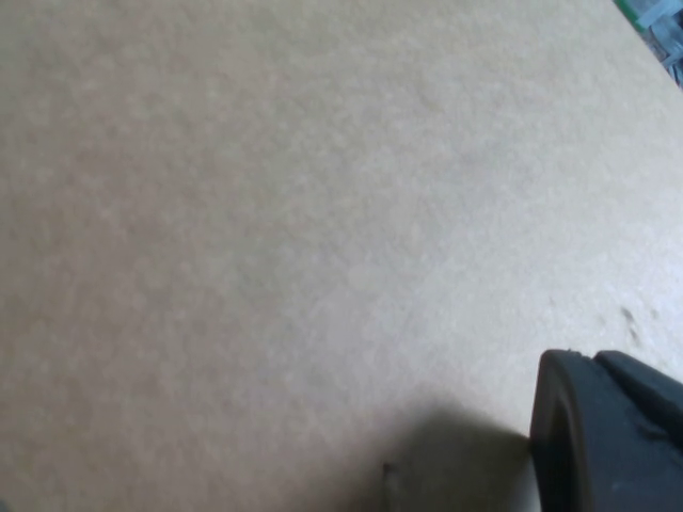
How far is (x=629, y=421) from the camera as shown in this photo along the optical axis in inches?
3.54

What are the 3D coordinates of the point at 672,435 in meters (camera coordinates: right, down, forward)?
(0.045, 0.023, 0.087)

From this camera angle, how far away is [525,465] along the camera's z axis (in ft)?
0.365

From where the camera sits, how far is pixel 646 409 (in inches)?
3.71

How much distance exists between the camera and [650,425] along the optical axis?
90mm

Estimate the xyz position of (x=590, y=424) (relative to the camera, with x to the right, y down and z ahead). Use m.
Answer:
(0.035, 0.022, 0.089)

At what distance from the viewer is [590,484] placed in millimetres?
75

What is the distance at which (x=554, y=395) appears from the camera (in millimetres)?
105

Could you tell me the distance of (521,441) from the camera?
0.114 metres

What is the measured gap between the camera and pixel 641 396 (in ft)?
0.318

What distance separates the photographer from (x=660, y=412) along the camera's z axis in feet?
0.303

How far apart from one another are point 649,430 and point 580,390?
0.040 feet

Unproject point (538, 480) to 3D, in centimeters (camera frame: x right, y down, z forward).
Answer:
(3.5, 3.8, 11.3)
